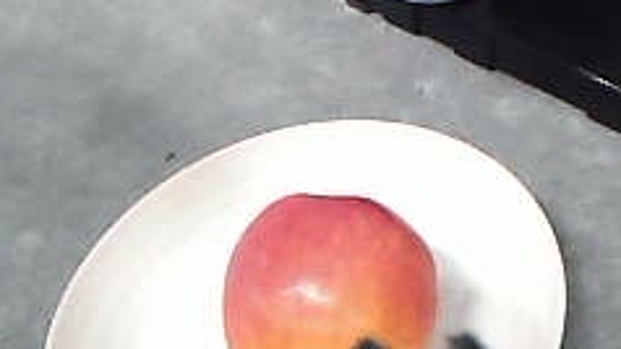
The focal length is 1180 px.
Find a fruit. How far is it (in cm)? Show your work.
Location: (330, 269)
Endpoints: (225, 299), (434, 299)
Apparent size = 434 - 225 = 209 px
Real size ~ 7.3 cm
Distance = focal length * real size / apparent size = 1180 * 7.3 / 209 = 41.2 cm
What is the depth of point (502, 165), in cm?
51.8
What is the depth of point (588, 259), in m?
0.47
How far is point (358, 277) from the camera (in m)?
0.40
